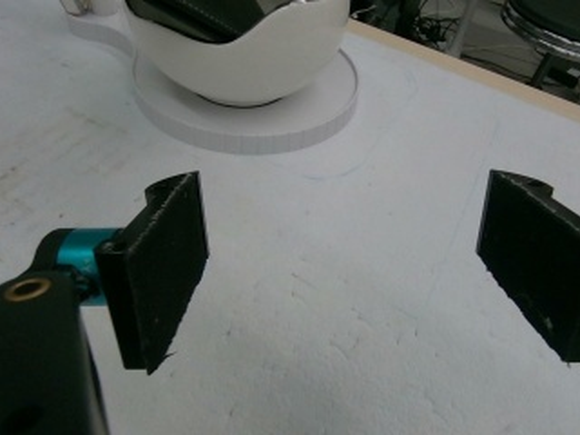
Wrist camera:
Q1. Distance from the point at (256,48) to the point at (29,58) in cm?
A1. 20.3 centimeters

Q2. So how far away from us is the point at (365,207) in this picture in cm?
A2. 23.2 centimeters

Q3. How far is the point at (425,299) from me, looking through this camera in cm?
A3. 19.4 centimeters

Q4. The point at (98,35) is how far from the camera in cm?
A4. 32.3 centimeters

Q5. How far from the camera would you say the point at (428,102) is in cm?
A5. 31.3 centimeters

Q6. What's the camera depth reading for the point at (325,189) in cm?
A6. 23.9 centimeters

